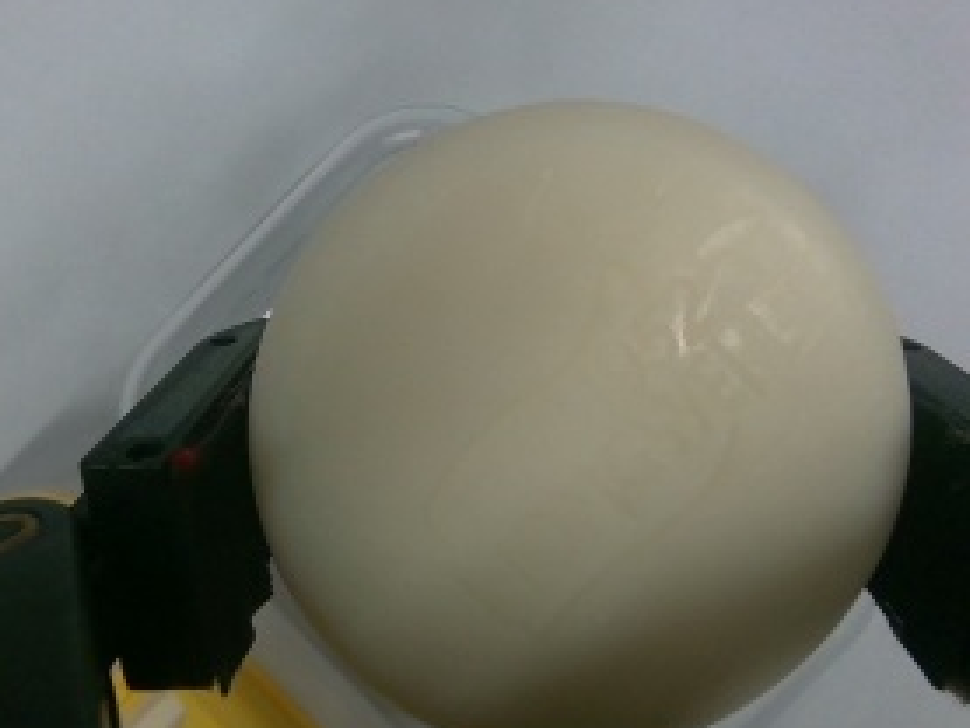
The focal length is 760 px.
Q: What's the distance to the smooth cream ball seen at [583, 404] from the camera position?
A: 69 mm
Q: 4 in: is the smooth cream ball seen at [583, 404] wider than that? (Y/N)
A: N
